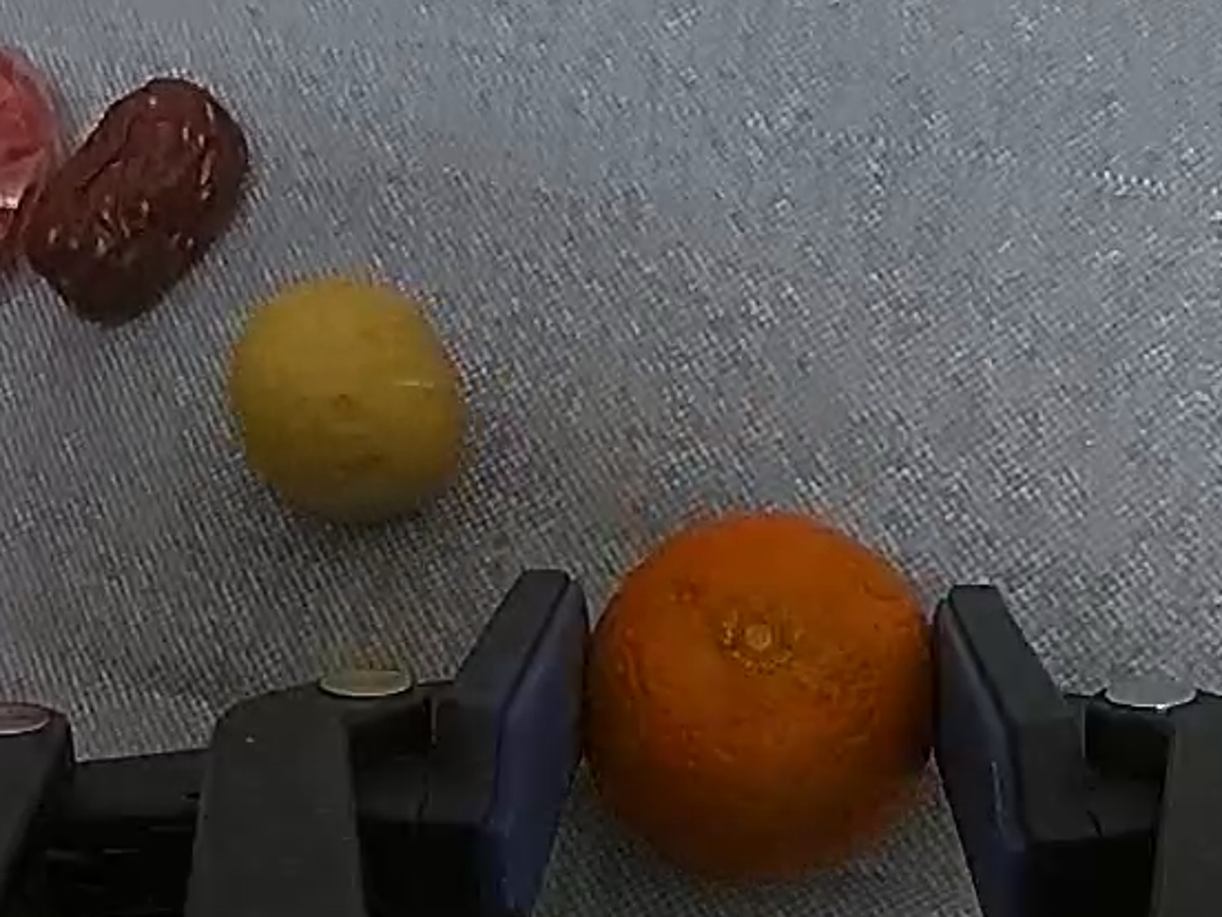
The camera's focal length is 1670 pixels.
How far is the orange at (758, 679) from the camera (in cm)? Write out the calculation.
Physical span: about 3.2 cm
Edges: (758, 514), (758, 878)
Apparent span = 878 - 514 = 364 px
Depth = focal length * physical span / apparent span = 1670 * 3.2 / 364 = 14.7 cm
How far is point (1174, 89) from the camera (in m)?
0.214
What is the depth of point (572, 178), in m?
0.214
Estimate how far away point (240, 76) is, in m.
0.226
